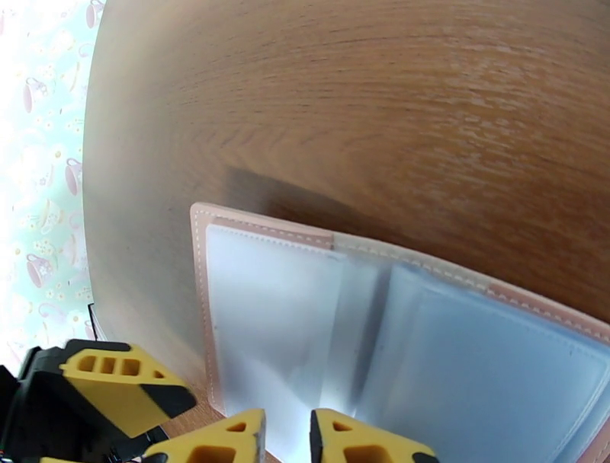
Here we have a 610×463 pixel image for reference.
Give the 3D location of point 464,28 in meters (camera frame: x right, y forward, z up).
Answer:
(0.041, 0.055, 0.056)

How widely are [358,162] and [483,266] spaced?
44 mm

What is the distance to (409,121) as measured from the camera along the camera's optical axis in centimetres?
7.4

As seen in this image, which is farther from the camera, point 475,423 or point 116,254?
point 116,254

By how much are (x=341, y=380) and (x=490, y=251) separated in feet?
0.192

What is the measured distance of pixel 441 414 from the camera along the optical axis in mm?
75

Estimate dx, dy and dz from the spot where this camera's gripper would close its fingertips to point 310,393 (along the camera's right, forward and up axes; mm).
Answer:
(1, 13, 1)

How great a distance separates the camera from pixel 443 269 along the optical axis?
7.3cm

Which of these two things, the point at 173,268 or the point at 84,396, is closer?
the point at 84,396

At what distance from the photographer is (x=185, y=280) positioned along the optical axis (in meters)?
0.175

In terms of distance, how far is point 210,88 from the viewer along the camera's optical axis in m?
0.129

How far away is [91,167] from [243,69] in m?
0.341

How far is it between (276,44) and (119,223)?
0.231 metres

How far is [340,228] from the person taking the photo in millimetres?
95

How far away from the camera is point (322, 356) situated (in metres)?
0.097

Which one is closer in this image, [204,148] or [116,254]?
[204,148]

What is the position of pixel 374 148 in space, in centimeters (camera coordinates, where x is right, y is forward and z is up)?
(2.0, 8.2, 2.8)

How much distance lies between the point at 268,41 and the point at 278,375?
12.4 cm

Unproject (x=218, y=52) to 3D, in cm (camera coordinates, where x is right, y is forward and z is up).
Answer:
(-3.7, 12.1, 9.1)

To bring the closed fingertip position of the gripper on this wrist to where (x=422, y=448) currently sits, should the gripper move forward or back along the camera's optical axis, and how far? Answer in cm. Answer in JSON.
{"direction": "back", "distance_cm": 2.7}

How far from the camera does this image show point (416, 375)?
0.254ft

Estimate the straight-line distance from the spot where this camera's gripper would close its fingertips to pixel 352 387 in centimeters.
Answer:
1.6

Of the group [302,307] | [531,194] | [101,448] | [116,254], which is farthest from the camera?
[116,254]

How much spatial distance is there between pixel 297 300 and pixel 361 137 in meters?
0.051

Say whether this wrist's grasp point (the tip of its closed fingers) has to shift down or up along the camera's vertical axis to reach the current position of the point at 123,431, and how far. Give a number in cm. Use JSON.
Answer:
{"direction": "down", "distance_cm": 4.4}

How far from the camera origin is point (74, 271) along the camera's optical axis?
495 millimetres

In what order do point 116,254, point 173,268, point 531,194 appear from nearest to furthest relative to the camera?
point 531,194
point 173,268
point 116,254
